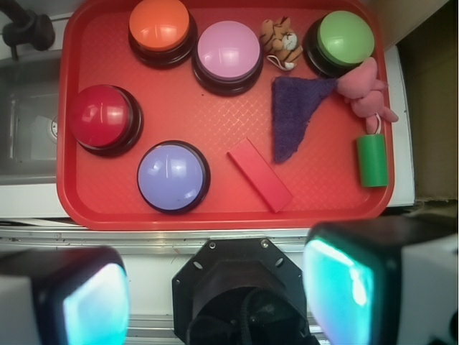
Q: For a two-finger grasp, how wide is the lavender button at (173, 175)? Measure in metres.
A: 0.079 m
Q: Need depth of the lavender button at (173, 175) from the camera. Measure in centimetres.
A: 24.9 cm
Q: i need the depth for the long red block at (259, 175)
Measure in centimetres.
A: 27.1 cm
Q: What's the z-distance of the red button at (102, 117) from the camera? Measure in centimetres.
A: 25.2 cm
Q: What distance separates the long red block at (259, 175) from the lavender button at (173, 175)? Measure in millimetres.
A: 98 mm
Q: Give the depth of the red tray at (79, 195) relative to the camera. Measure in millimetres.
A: 283 mm
